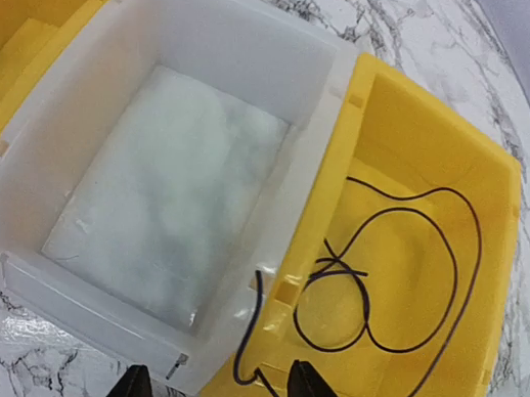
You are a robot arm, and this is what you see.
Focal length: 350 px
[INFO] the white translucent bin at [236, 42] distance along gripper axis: 13.6 cm
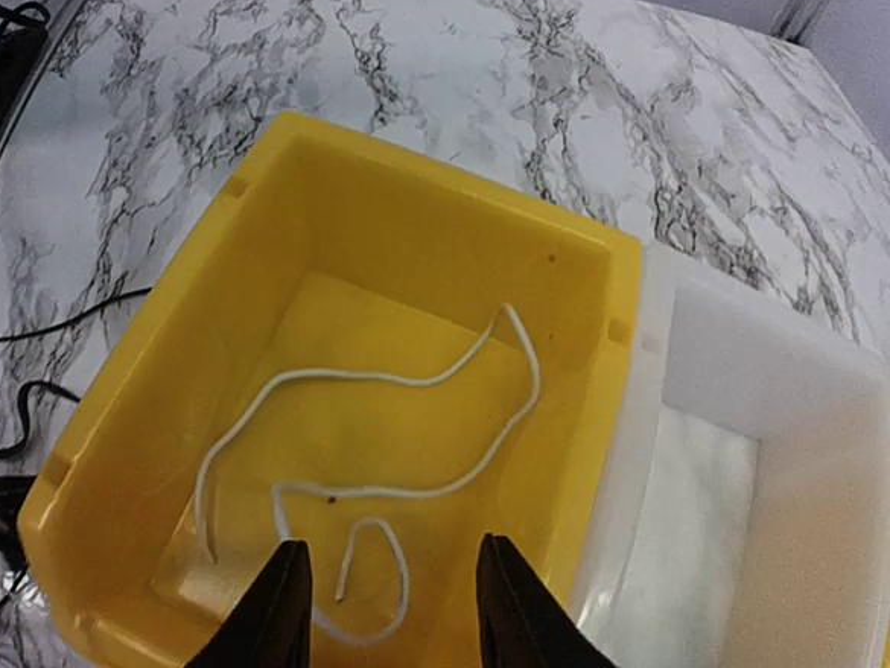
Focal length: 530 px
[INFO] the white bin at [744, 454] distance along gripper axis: 7.9 cm
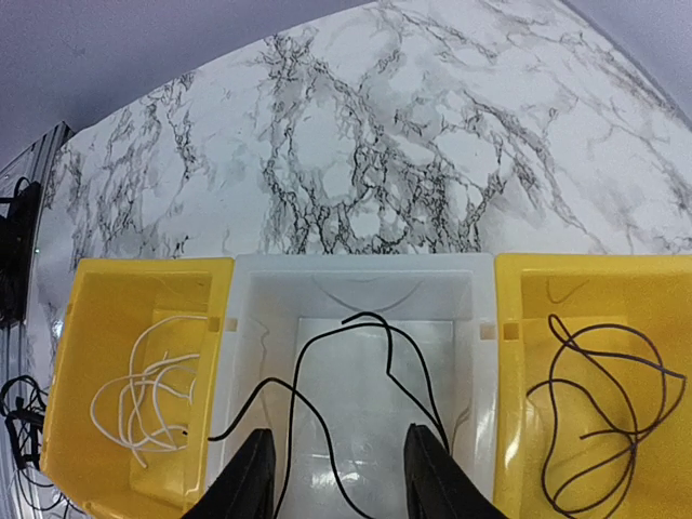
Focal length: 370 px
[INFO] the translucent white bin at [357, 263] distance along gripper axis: 8.4 cm
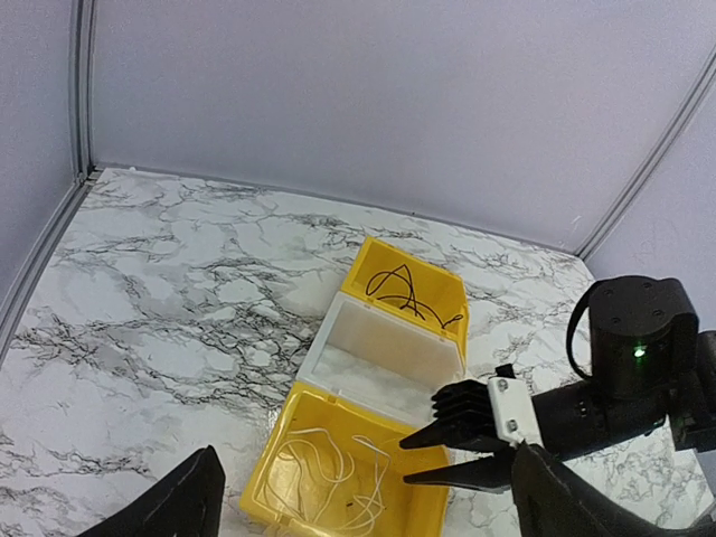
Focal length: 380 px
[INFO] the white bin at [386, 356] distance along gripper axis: 28.9 cm
